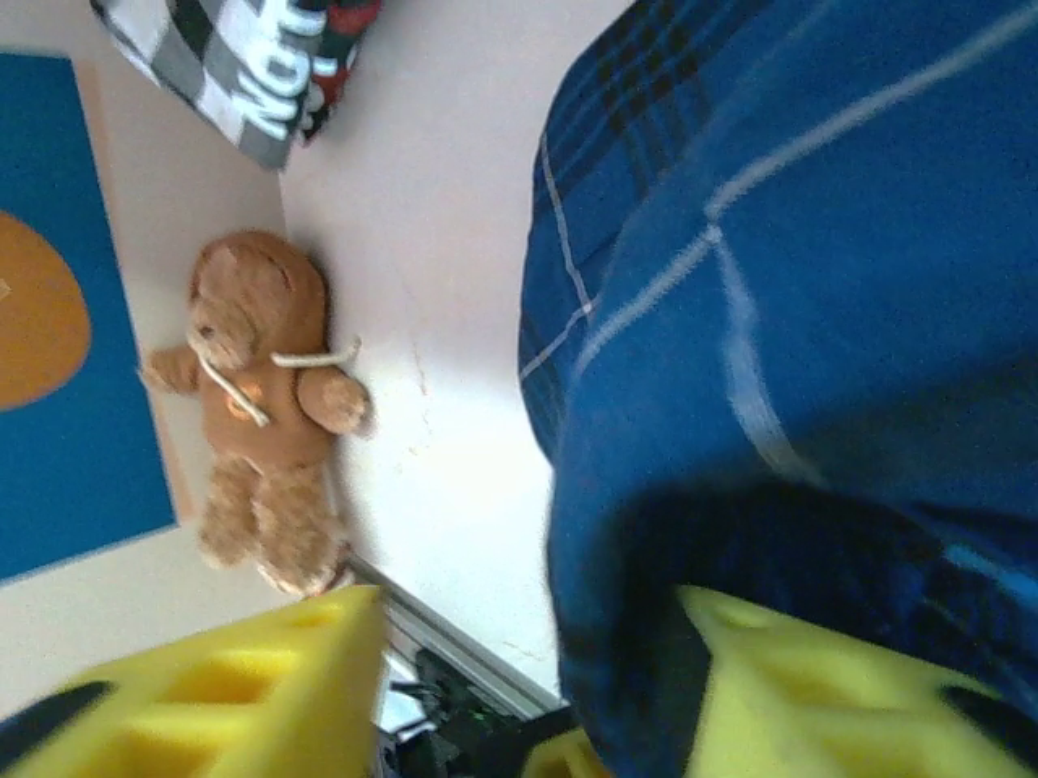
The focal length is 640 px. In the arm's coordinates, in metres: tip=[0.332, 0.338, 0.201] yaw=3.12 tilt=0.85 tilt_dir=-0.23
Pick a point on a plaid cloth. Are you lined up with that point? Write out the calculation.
Plaid cloth: pixel (261, 65)
Going straight down, the gripper lands at: (935, 378)
Gap right in the picture ≈ -0.335 m
Gap up in the picture ≈ 0.126 m
Picture right, in the arm's axes = (cos(yaw), sin(yaw)) = (cos(3.12), sin(3.12)) = (-1.000, 0.022)
Picture up, in the arm's axes = (-sin(yaw), cos(yaw)) = (-0.022, -1.000)
Move = gap right × picture right + gap up × picture up = -0.335 × (-1.000, 0.022) + 0.126 × (-0.022, -1.000) = (0.332, -0.133) m
Target = tip + move = (0.332, 0.338) + (0.332, -0.133) = (0.664, 0.205) m
Length of the move = √(0.332² + (-0.133)²) = 0.358 m
Lined up (within 0.02 m)? 0.358 ≥ 0.02, so no
